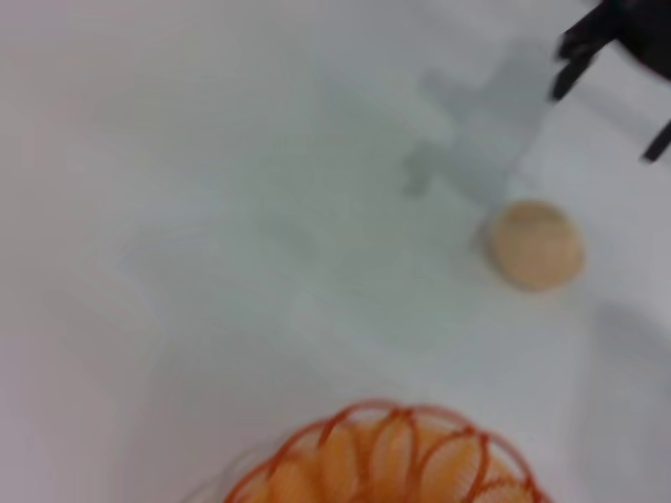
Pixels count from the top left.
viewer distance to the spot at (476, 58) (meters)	0.640
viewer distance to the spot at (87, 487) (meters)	0.272
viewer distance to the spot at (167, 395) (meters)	0.309
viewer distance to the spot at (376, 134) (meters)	0.501
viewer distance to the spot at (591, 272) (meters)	0.490
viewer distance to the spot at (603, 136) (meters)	0.630
